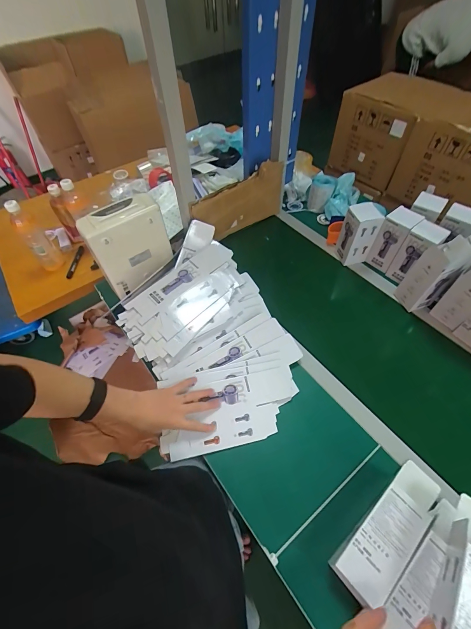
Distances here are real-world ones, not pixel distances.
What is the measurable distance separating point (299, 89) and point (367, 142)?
31.51 inches

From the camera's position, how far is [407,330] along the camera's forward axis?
2.845 feet

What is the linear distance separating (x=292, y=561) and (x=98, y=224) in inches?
30.54

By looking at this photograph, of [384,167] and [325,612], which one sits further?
[384,167]

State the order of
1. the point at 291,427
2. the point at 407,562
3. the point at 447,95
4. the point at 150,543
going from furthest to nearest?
the point at 447,95 > the point at 291,427 > the point at 407,562 > the point at 150,543

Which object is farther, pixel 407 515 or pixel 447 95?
pixel 447 95

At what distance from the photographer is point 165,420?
564 millimetres

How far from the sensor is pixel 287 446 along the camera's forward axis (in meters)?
0.598

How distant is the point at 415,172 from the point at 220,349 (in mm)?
1268

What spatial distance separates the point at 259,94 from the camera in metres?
0.730

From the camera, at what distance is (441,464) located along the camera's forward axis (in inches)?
27.56

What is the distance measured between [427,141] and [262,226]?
0.834m

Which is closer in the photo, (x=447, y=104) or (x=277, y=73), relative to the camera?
(x=277, y=73)

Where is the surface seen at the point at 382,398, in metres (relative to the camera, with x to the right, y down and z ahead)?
(0.434, 0.247, 0.851)

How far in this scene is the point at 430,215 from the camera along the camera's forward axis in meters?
0.778

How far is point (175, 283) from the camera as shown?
28.26 inches

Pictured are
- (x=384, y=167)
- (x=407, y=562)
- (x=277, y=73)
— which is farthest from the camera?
(x=384, y=167)

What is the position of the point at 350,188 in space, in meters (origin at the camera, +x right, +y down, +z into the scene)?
(0.401, -0.439, 1.006)

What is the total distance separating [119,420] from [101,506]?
0.780 feet

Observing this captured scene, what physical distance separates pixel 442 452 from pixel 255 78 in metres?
1.011

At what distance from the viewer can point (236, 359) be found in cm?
68.1

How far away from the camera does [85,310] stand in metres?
1.607

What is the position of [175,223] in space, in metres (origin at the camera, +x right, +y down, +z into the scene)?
(-0.188, -0.286, 0.903)
